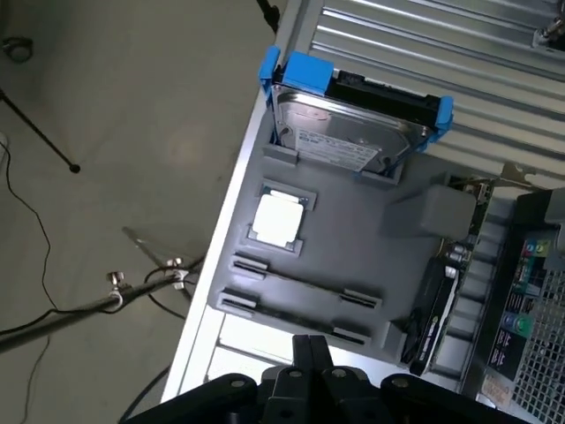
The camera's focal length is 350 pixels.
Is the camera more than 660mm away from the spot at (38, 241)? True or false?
True.

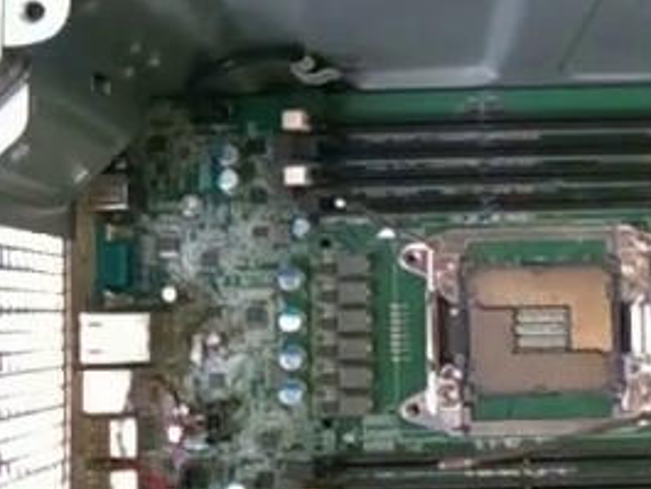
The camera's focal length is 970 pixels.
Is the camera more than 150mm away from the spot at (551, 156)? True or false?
True.

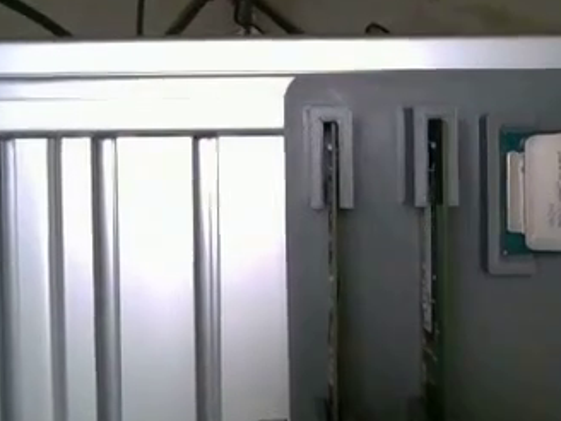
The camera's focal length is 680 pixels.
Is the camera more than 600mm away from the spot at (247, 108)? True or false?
False.

